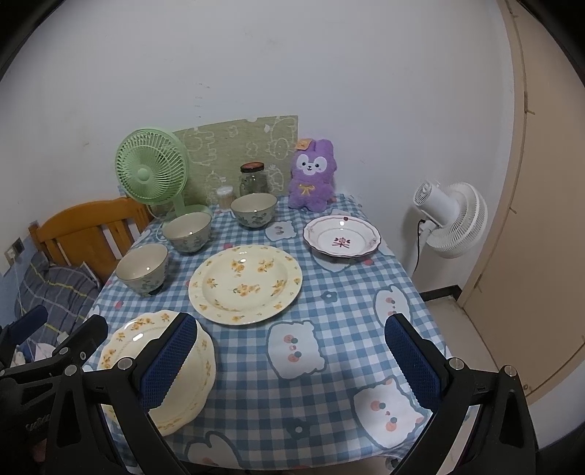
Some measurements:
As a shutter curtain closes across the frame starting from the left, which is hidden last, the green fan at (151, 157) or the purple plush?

The purple plush

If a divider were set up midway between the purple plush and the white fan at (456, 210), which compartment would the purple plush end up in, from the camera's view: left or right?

Left

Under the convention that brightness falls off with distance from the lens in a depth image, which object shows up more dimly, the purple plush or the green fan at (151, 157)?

The purple plush

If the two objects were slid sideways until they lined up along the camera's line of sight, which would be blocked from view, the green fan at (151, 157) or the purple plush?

The purple plush

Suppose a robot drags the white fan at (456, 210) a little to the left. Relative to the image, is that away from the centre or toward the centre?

Toward the centre

